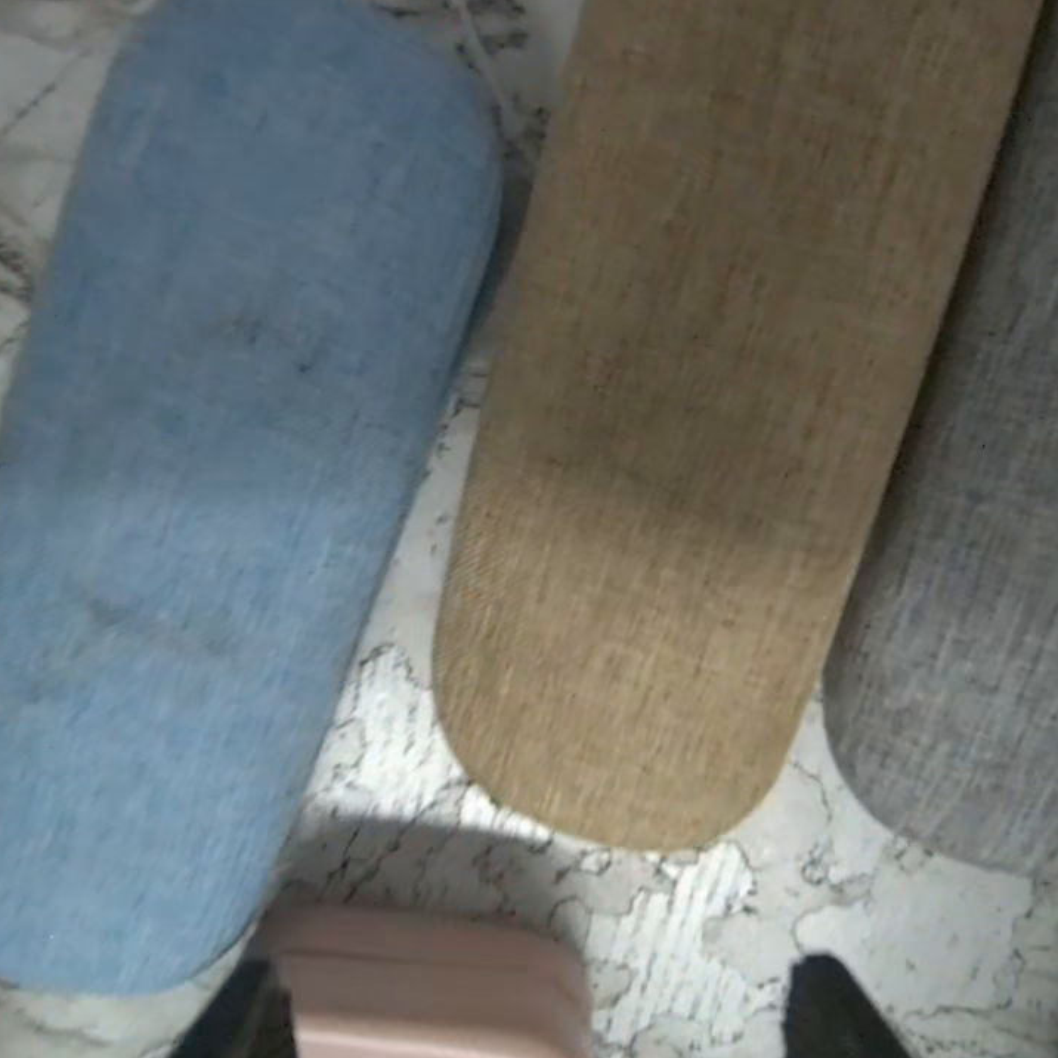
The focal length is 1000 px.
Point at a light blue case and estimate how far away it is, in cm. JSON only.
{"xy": [254, 303], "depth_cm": 14.2}
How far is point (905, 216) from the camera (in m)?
0.140
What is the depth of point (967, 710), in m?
0.148
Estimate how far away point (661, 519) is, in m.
0.149
